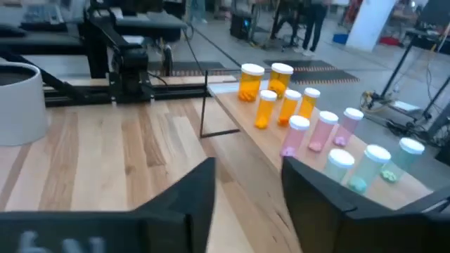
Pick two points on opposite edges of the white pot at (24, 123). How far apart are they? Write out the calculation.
Physical size ~ 17.3 cm
Edge pixels: (24, 64), (24, 143)
Size in the image = 143 - 64 = 79 px
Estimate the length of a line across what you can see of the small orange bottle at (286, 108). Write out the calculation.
Physical size ~ 6.5 cm
Edge pixels: (279, 124), (294, 91)
Size in the image = sqrt((294 - 279)**2 + (124 - 91)**2) = 36 px
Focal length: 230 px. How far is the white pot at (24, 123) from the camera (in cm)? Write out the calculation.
Distance = focal length * physical size / size in the image = 230 * 17.3 / 79 = 50.4 cm
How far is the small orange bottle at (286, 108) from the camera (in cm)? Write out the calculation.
Distance = focal length * physical size / size in the image = 230 * 6.5 / 36 = 41.5 cm
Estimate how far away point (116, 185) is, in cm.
43.1
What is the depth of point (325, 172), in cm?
27.0
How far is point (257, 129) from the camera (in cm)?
39.5
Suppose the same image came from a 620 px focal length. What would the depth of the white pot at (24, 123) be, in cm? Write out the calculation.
Distance = focal length * physical size / size in the image = 620 * 17.3 / 79 = 135.8 cm
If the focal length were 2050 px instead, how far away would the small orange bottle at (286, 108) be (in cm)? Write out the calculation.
Distance = focal length * physical size / size in the image = 2050 * 6.5 / 36 = 370.1 cm
